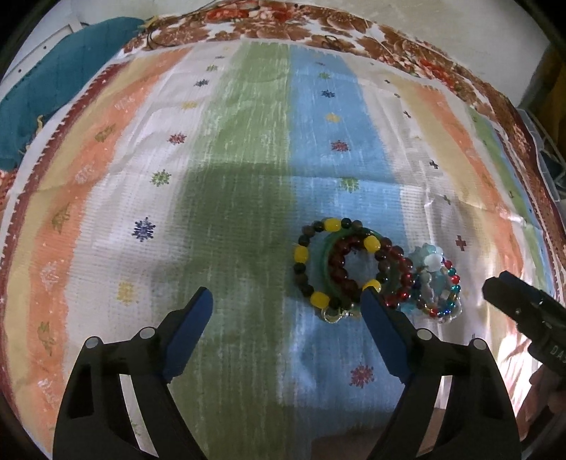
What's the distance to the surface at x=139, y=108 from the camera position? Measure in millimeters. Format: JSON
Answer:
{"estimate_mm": 221}
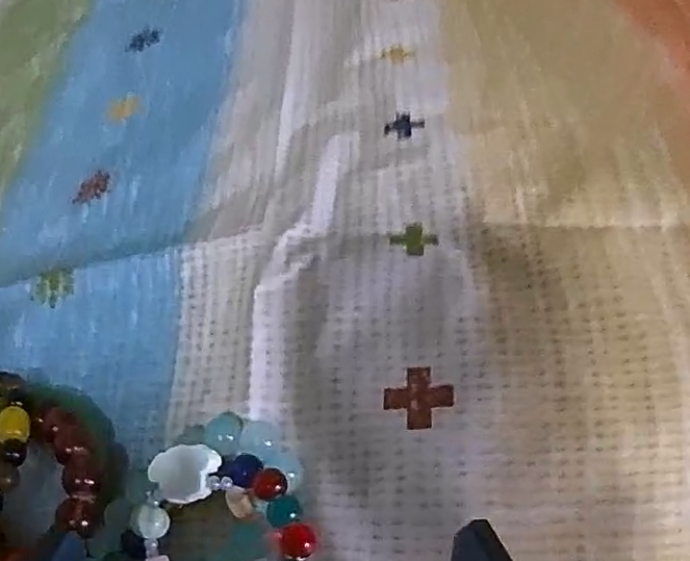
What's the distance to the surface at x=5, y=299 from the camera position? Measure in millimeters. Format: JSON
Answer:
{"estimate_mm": 248}
